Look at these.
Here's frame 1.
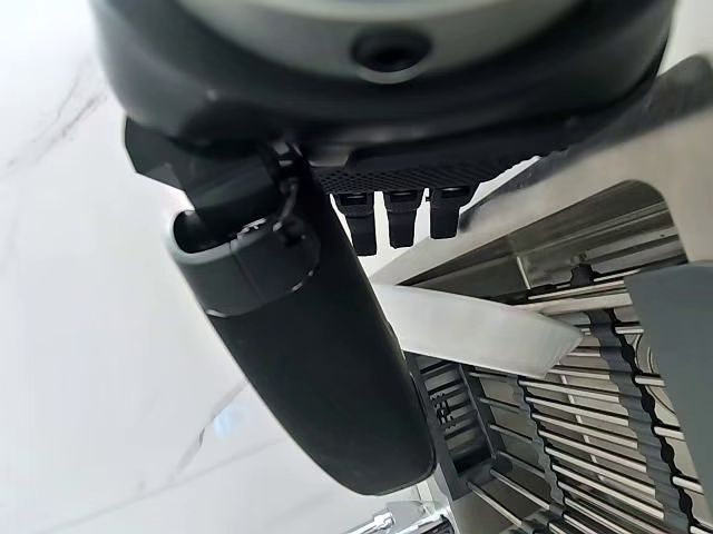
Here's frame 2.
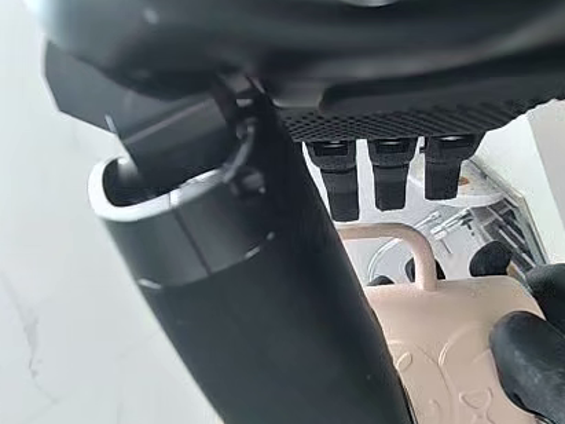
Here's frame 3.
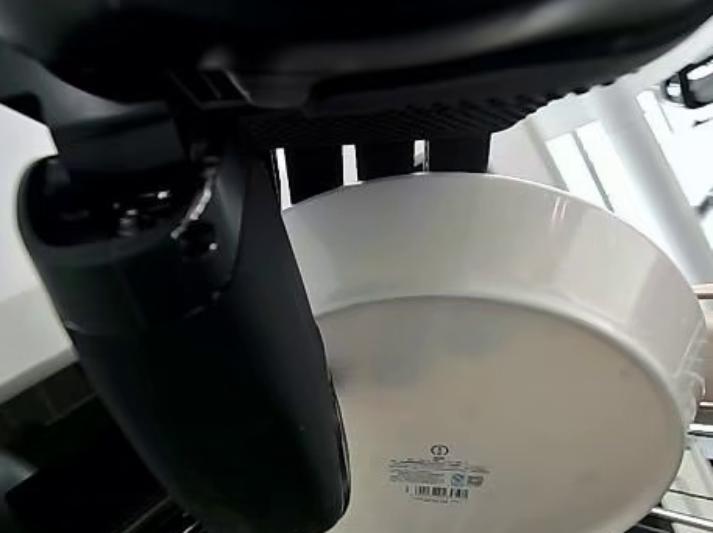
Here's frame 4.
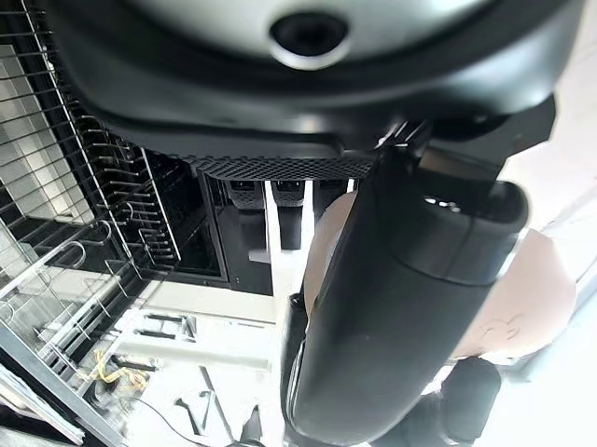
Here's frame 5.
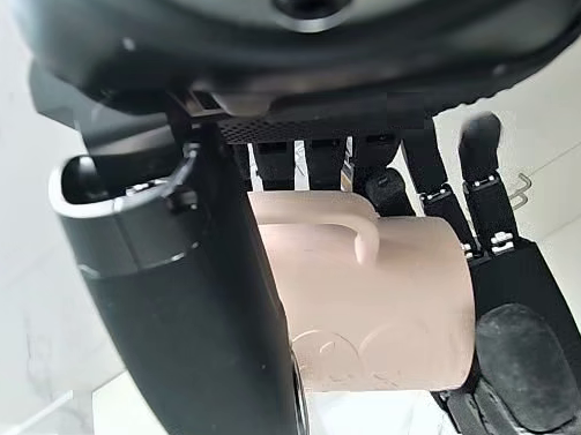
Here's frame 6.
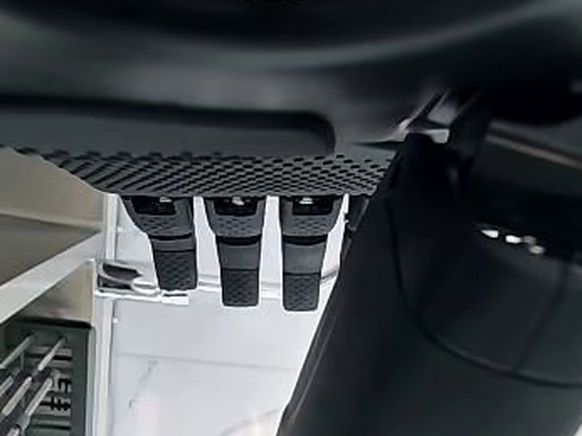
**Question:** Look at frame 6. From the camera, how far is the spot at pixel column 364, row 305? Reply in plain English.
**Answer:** The spot at pixel column 364, row 305 is at a depth of 6.2 centimetres.

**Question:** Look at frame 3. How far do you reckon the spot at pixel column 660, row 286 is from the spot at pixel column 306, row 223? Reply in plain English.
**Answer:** The spot at pixel column 306, row 223 lies at a distance from the spot at pixel column 660, row 286 of about 8.1 centimetres.

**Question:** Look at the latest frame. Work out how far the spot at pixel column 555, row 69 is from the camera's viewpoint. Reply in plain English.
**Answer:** The estimated depth of the spot at pixel column 555, row 69 from the camera is 5.6 centimetres.

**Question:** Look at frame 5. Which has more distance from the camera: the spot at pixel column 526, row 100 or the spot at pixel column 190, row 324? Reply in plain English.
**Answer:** Of the spot at pixel column 190, row 324 and the spot at pixel column 526, row 100, the more remote from the camera is the spot at pixel column 526, row 100.

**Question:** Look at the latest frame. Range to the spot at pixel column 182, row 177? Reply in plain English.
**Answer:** The distance from the camera to the spot at pixel column 182, row 177 is 9.6 centimetres.

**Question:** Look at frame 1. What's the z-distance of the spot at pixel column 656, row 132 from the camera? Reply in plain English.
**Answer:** The estimated depth of the spot at pixel column 656, row 132 from the camera is 8.7 centimetres.

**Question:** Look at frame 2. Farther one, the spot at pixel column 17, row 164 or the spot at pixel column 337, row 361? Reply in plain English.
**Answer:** Of the spot at pixel column 17, row 164 and the spot at pixel column 337, row 361, the camera is farther from the spot at pixel column 17, row 164.

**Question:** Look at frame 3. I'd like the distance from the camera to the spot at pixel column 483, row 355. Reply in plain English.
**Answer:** The spot at pixel column 483, row 355 is at a depth of 10.2 centimetres.

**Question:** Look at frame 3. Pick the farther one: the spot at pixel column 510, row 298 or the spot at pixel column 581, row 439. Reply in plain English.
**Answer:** As for the spot at pixel column 510, row 298 and the spot at pixel column 581, row 439, the farther away is the spot at pixel column 581, row 439.

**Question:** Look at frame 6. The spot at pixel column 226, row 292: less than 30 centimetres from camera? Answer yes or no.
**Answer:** Yes

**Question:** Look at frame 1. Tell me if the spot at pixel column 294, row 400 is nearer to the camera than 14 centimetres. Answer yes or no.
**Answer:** Yes

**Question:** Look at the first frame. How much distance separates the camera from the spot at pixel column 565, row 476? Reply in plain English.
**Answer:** The z-distance from the camera to the spot at pixel column 565, row 476 is 28.3 centimetres.

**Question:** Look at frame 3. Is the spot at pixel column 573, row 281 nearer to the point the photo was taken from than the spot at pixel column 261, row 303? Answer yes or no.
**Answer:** No

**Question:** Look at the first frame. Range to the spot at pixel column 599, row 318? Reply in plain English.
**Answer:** The range from the camera to the spot at pixel column 599, row 318 is 20.1 centimetres.

